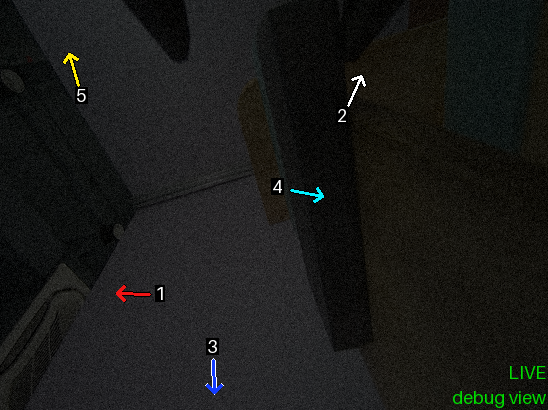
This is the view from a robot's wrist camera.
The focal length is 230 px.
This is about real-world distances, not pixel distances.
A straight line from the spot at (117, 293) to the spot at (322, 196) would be 58 cm long.
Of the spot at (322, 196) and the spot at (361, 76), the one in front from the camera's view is the spot at (322, 196).
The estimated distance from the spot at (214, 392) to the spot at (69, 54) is 77 cm.
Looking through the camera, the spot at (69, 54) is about 53 cm away.
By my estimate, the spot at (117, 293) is 51 cm from the camera.
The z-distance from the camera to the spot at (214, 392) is 34 cm.
